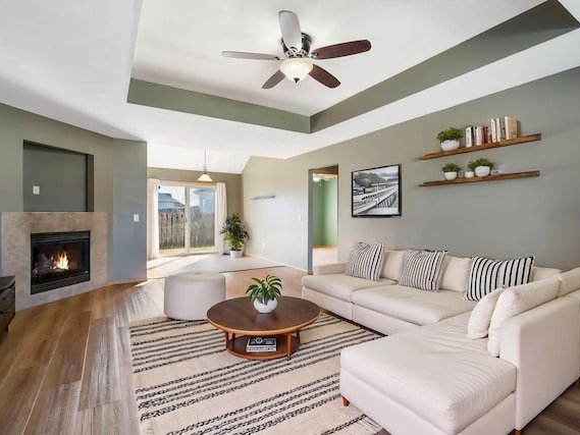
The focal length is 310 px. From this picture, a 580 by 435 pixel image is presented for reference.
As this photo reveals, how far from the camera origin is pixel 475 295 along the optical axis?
2.78 m

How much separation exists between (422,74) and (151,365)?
11.8 ft

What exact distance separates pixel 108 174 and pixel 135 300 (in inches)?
85.2

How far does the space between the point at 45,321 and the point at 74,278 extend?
130 cm

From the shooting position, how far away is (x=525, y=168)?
9.88 feet

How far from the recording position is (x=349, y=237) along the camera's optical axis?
17.1 feet

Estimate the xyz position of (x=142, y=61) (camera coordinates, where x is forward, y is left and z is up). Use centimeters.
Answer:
(312, 147, 155)

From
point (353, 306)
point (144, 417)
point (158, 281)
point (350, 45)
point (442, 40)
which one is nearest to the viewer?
point (144, 417)

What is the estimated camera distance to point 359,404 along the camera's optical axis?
1.75 m

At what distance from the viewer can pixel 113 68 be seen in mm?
2727

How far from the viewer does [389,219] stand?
444 cm

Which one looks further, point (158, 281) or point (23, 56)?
point (158, 281)

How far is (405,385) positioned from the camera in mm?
1488

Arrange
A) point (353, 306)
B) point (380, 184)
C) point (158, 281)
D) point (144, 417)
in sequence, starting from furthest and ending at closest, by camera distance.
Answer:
point (158, 281), point (380, 184), point (353, 306), point (144, 417)

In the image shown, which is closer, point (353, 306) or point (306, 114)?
point (353, 306)

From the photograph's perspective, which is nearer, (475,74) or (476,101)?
(475,74)

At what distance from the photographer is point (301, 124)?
4.75m

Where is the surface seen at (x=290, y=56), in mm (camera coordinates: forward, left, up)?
(2543, -2, 1312)

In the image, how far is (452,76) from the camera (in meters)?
2.87

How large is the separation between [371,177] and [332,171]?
1.99 metres

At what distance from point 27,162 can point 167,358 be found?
12.2 ft

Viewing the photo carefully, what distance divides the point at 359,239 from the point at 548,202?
253 cm

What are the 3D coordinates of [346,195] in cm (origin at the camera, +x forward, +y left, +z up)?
(524, -95, 38)
